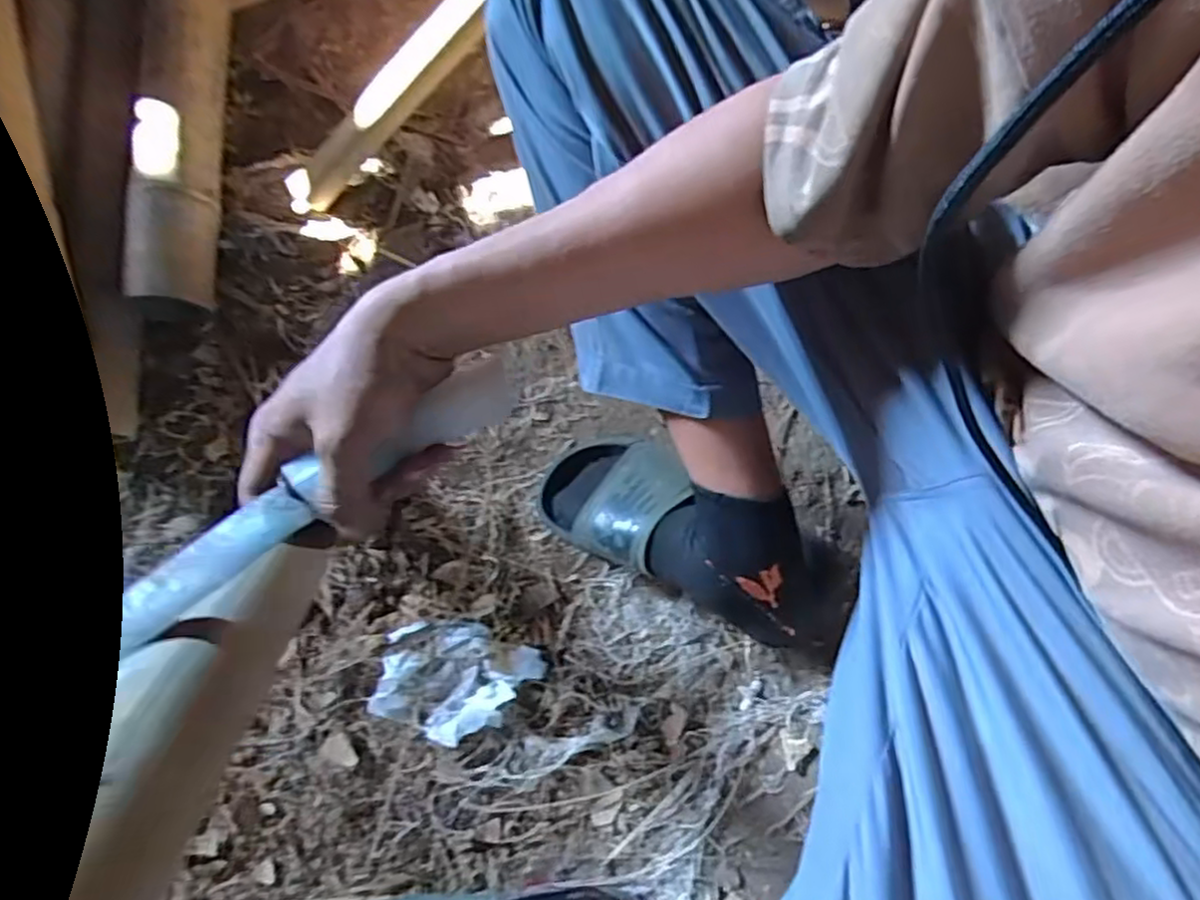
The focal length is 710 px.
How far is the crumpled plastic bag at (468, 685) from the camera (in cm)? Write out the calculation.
Edges: (389, 636), (517, 697)
Physical span ≈ 13.5 cm
Span in pixels = √((517 - 389)² + (697 - 636)²) = 142 px
Distance = focal length · physical span / span in pixels = 710 · 13.5 / 142 = 67.5 cm
